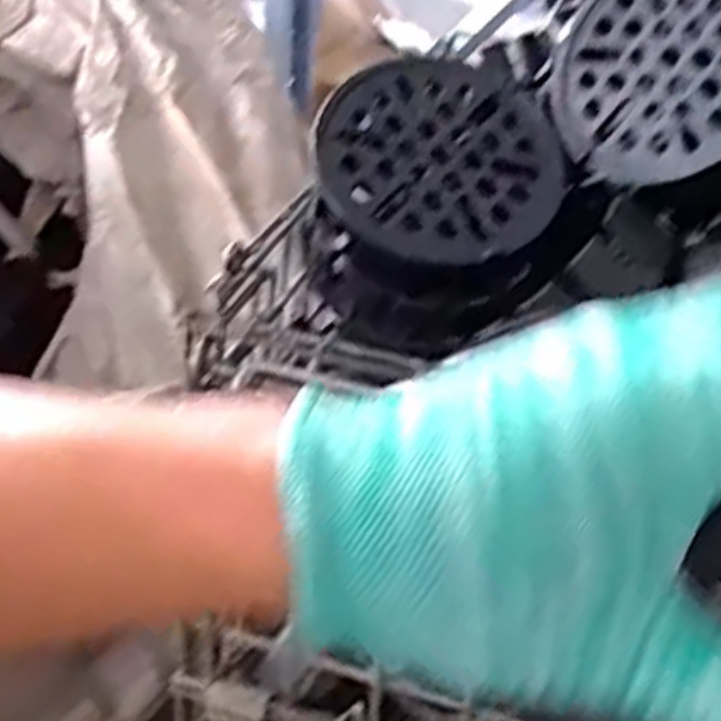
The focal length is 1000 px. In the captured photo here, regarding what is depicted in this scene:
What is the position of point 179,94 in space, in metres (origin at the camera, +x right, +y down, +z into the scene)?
(-0.180, -0.265, 0.992)

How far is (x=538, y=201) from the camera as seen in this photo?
530 millimetres

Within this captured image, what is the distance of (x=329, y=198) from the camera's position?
0.522m

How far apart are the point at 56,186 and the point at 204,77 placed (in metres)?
0.272

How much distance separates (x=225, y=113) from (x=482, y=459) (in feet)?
2.833

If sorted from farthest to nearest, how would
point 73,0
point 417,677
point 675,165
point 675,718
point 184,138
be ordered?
point 73,0 > point 184,138 > point 417,677 > point 675,165 > point 675,718

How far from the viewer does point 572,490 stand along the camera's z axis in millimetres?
209

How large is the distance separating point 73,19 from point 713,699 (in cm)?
106.5

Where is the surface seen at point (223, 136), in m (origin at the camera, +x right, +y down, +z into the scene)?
(-0.135, -0.221, 0.987)

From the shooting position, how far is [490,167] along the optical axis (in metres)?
0.534

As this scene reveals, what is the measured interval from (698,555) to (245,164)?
81.8 cm

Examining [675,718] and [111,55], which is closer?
[675,718]

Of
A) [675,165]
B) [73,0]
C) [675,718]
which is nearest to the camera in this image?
[675,718]

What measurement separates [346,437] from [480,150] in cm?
33.7

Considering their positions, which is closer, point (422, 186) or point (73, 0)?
point (422, 186)

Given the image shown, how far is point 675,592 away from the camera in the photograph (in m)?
0.215

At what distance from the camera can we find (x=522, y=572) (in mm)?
215

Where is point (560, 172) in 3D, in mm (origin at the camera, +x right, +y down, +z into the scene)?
(108, -101, 533)

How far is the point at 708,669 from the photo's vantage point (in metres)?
0.213

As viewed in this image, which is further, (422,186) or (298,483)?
(422,186)

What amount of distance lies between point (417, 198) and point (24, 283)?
2.838 ft

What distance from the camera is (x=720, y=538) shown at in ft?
0.717

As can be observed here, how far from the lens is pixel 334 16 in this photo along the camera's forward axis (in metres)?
1.512
